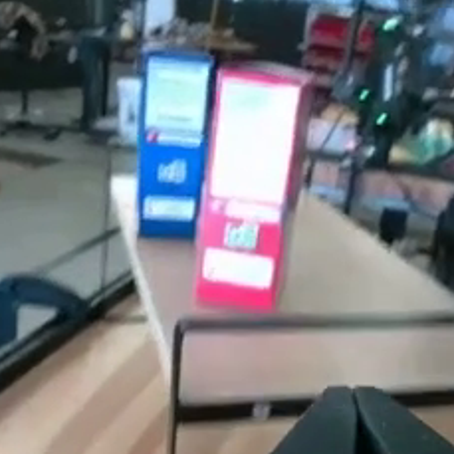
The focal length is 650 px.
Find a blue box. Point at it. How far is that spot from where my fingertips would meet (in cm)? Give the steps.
Where the fingertips would meet: at (359, 419), depth ≈ 11.0 cm
Blue box: at (179, 70), depth ≈ 39.7 cm
Ahead = object depth − fingertip depth = 39.7 − 11.0 = 28.7 cm
Right of the fingertips ≈ -8.5 cm
Down from the fingertips ≈ -16.6 cm
Distance = √(ahead² + right² + down²) = √(28.7² + (-8.5)² + (-16.6)²) = 34.2 cm
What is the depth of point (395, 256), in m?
0.483
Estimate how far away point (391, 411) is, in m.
0.094
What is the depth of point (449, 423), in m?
0.556
